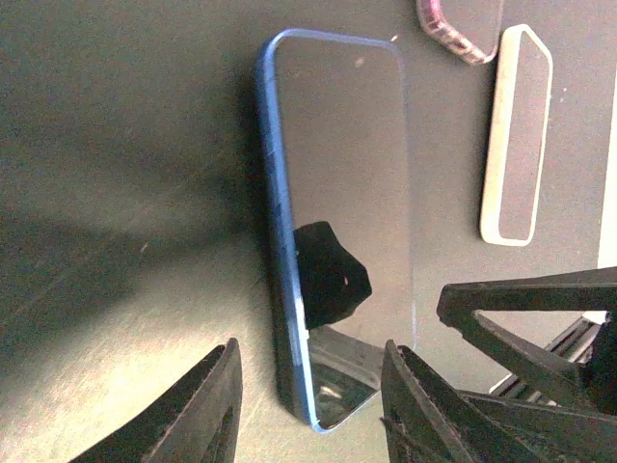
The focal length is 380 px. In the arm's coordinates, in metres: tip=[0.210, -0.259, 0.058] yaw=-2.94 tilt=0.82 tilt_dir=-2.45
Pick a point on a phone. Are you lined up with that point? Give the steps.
Phone: pixel (333, 113)
Spot straight below the gripper: (214, 319)
Offset right in the picture ≈ 0.036 m
Offset up in the picture ≈ 0.071 m
Picture right, in the arm's axes = (cos(yaw), sin(yaw)) = (cos(-2.94), sin(-2.94)) = (-0.980, -0.200)
Picture up, in the arm's axes = (-sin(yaw), cos(yaw)) = (0.200, -0.980)
Move = offset right × picture right + offset up × picture up = 0.036 × (-0.980, -0.200) + 0.071 × (0.200, -0.980) = (-0.021, -0.077) m
Target = tip + move = (0.210, -0.259) + (-0.021, -0.077) = (0.189, -0.336) m
Distance to move = √((-0.021)² + (-0.077)²) = 0.080 m
Lined up (within 0.02 m)? 0.080 ≥ 0.02, so no
